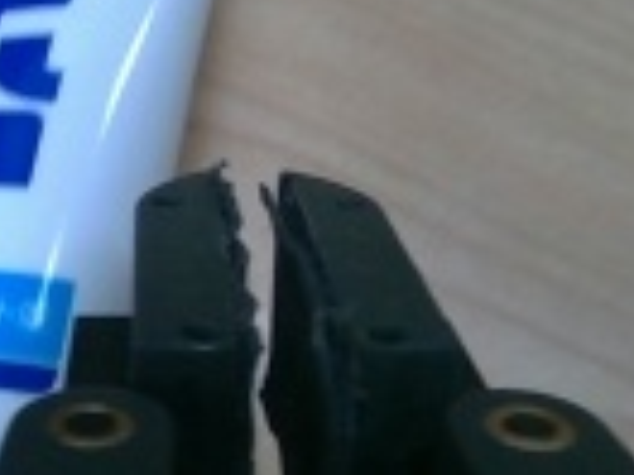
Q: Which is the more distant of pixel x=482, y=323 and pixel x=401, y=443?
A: Pixel x=482, y=323.
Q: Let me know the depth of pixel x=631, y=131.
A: Roughly 6.4 inches.
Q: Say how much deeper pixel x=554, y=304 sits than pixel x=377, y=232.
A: Roughly 2.3 inches.
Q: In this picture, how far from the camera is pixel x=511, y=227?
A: Roughly 6.1 inches.
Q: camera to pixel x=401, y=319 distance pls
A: Roughly 3.2 inches.
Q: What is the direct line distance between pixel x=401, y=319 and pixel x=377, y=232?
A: Roughly 0.6 inches.
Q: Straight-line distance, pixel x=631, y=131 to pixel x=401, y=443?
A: Roughly 3.9 inches.
